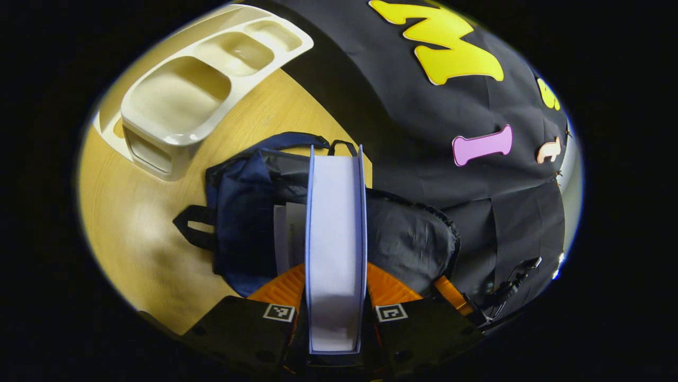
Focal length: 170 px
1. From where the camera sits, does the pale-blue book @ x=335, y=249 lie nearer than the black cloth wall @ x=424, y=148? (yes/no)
yes
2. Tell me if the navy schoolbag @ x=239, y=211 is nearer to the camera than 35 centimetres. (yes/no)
yes
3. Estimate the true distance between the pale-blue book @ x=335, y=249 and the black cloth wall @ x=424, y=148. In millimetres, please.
roughly 591 millimetres
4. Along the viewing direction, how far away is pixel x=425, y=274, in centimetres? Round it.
roughly 19 centimetres
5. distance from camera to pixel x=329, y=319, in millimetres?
roughly 86 millimetres
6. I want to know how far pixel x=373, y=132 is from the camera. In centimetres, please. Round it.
roughly 55 centimetres
